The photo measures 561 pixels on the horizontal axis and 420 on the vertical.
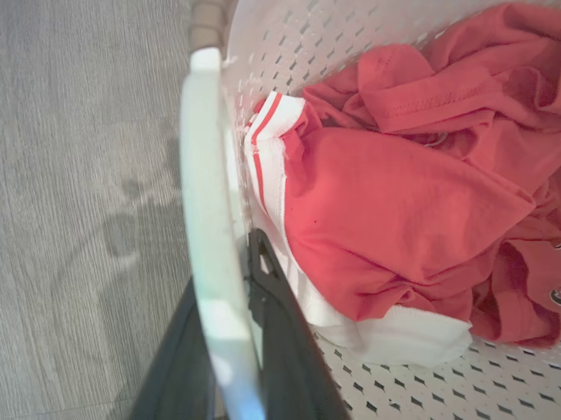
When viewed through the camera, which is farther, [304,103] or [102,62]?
[102,62]

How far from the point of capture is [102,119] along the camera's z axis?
0.920 feet

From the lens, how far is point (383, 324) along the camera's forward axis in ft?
0.597

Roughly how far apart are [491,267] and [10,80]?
1.483 ft

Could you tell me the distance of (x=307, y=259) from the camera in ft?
0.545

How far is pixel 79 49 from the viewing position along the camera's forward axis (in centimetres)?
26.9

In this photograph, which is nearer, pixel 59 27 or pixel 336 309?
pixel 336 309

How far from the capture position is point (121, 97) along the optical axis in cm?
28.3

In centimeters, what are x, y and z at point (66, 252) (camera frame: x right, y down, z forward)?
(-23.1, 4.6, 28.3)

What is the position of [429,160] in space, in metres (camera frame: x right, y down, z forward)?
(0.083, -0.028, 0.168)

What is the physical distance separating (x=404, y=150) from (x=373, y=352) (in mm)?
123

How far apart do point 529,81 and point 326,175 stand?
0.127m

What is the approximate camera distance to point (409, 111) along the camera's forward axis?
164 millimetres

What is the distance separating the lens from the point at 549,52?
166mm

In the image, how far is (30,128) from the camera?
264 mm

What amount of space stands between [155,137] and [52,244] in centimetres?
16.0

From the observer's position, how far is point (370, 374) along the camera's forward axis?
183mm

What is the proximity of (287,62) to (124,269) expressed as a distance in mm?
271

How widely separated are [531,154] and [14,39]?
0.456 m

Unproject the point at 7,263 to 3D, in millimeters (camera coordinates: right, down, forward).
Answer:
(-293, 59, 270)
